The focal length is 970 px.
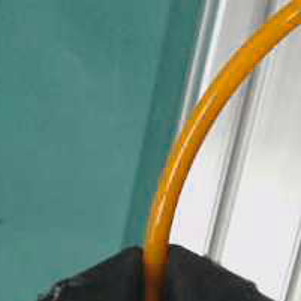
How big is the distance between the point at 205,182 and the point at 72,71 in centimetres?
5.8

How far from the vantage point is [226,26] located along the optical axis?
29.5 centimetres

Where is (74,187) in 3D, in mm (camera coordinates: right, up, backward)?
(-27, -13, -339)

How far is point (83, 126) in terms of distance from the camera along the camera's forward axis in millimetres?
332

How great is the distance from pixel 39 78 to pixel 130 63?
0.031 meters

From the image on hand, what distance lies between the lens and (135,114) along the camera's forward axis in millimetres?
333

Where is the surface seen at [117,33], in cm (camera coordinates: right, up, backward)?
(-1.1, 3.8, -32.3)

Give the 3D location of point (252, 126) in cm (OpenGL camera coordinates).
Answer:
(3.2, 0.7, -30.9)

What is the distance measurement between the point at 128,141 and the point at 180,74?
0.096 ft

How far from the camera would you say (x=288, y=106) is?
0.306 meters

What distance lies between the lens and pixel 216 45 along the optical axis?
0.297 meters

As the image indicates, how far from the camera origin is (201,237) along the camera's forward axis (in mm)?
319

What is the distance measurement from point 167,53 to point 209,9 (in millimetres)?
25

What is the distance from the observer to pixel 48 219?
1.123 ft

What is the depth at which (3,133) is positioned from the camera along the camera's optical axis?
13.00 inches

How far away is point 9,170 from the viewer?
1.099ft
